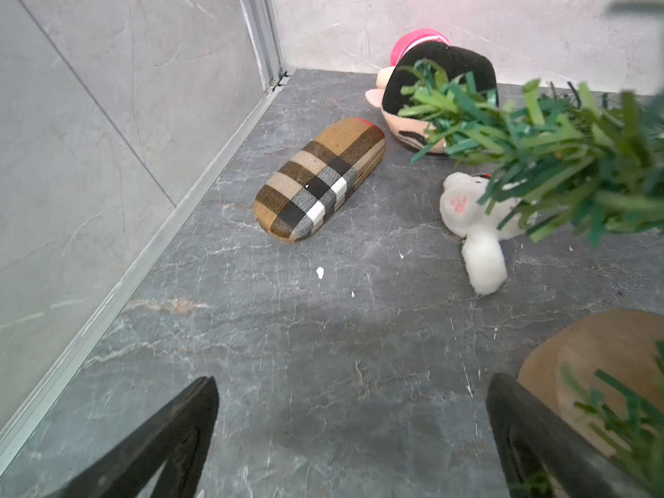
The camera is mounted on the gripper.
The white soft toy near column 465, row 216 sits 16.8 centimetres from the gripper's fingertips.
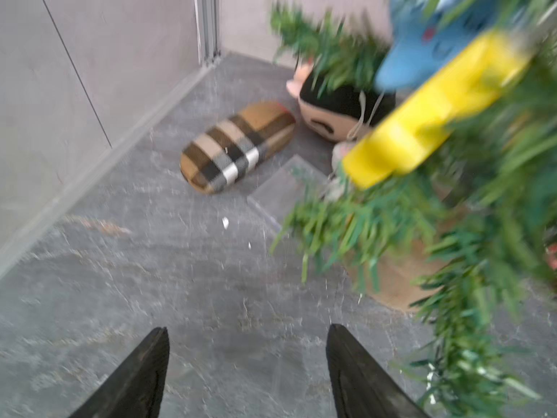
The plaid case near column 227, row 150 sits 19.4 centimetres from the gripper's fingertips.
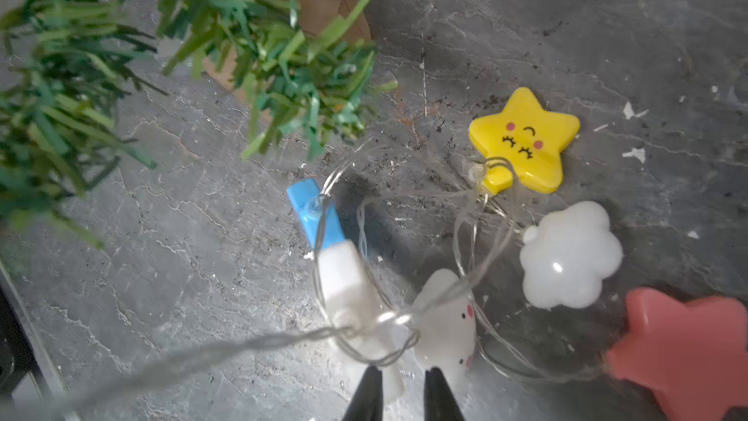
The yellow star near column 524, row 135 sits 13.2 centimetres from the gripper's fingertips.
